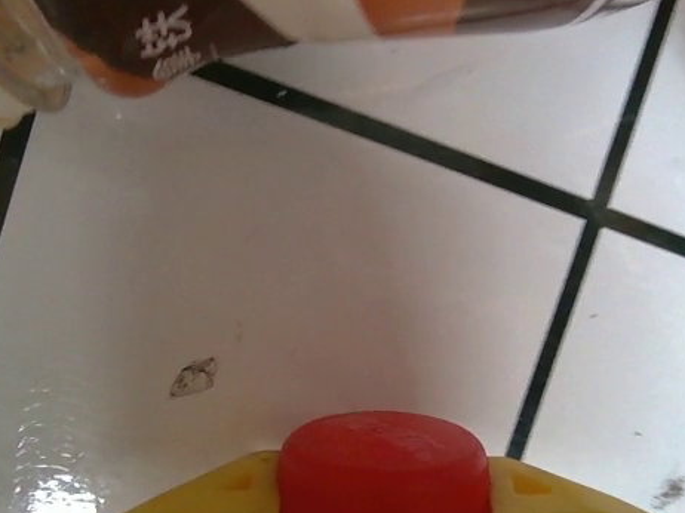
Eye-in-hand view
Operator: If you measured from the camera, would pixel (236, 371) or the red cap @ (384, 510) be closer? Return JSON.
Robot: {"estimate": "red cap @ (384, 510)"}
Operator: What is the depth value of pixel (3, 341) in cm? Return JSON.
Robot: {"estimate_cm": 9.5}
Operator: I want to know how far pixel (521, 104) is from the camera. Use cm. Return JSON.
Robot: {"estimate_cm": 10.6}
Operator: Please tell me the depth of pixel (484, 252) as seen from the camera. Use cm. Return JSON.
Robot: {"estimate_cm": 10.7}
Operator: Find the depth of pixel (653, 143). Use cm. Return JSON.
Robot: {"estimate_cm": 11.1}
